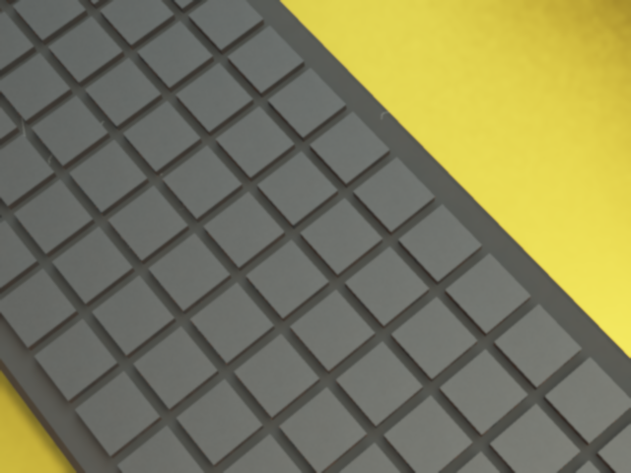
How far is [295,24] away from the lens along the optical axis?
35.1 centimetres

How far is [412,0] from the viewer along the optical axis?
36.8 cm

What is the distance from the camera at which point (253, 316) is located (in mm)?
314

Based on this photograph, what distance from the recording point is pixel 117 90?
1.123ft

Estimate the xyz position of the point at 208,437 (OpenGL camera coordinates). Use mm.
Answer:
(-27, -52, -303)

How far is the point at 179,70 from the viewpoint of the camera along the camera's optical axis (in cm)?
34.4

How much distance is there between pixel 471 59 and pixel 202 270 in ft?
0.353

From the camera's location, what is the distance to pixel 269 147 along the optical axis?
0.333m

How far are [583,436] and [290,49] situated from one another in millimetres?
137

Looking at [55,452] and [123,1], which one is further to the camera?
[123,1]

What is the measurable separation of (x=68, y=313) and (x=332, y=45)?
117 millimetres

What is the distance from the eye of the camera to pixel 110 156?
334 mm

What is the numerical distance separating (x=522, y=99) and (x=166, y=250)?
116mm

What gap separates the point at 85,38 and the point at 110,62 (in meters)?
0.011

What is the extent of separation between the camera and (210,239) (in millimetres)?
326

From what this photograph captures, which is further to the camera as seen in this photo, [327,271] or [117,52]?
[117,52]

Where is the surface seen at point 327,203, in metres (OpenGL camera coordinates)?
(0.003, 0.009, -0.328)

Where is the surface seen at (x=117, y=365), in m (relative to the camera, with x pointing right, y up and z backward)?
(-0.052, -0.034, -0.313)

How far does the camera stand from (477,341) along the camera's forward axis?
0.311 meters

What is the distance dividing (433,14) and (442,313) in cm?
10.4
